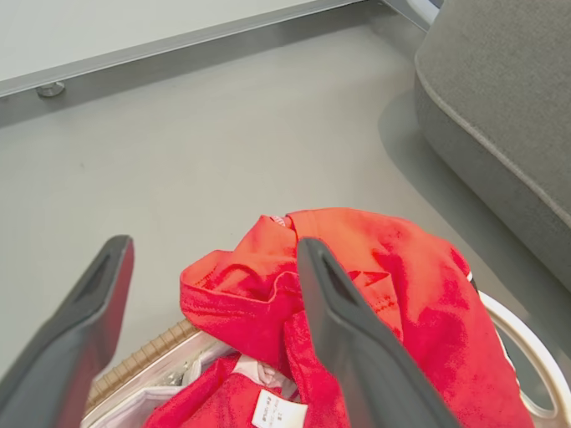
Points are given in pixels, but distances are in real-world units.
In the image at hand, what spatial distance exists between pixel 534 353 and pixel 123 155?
44.8 cm

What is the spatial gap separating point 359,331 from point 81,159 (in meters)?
0.487

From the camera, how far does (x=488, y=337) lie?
0.247 metres

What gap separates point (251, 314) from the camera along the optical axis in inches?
9.77

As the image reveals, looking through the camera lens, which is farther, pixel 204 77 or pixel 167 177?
pixel 204 77

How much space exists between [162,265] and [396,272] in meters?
0.251

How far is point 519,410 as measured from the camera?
0.769 feet

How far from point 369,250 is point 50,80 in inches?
16.86

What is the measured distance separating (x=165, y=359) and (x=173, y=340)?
15 mm

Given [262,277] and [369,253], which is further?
[369,253]

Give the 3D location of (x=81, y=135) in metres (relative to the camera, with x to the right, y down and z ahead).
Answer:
(-0.265, -0.106, 0.502)

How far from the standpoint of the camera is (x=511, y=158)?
1.438ft

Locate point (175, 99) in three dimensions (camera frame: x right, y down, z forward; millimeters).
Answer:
(-154, -166, 571)

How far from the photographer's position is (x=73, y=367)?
0.066 meters

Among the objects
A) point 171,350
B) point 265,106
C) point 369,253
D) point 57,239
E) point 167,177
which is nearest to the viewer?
point 171,350

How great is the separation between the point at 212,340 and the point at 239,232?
209mm

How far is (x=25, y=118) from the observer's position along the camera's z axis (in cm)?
49.9

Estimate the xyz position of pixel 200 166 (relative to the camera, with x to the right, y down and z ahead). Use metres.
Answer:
(-0.106, -0.061, 0.512)

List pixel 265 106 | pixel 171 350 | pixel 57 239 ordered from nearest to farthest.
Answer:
pixel 171 350 → pixel 57 239 → pixel 265 106

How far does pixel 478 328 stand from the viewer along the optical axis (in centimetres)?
24.8

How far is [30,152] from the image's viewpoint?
0.470 m

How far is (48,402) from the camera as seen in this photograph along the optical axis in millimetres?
58

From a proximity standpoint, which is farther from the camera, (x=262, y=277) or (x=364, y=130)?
(x=364, y=130)
